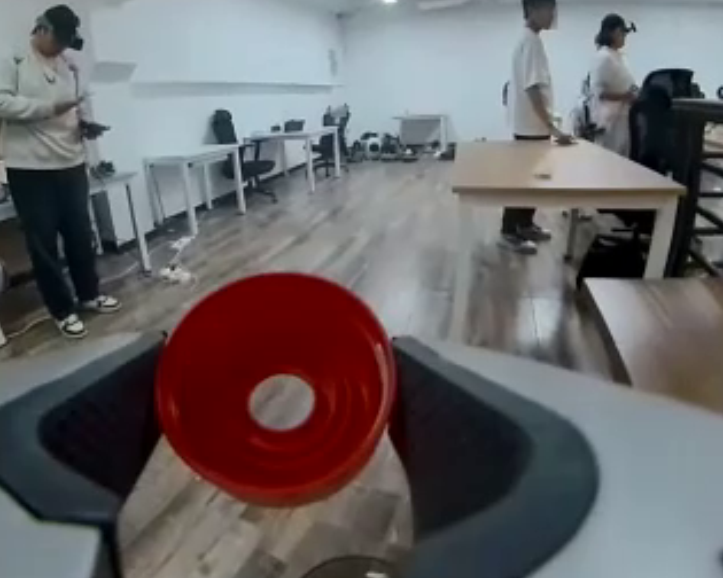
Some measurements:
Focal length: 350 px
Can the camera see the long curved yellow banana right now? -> nope
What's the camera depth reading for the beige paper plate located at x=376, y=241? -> I don't see a beige paper plate.
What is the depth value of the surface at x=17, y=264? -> about 1.78 m
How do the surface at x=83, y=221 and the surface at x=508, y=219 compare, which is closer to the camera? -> the surface at x=83, y=221
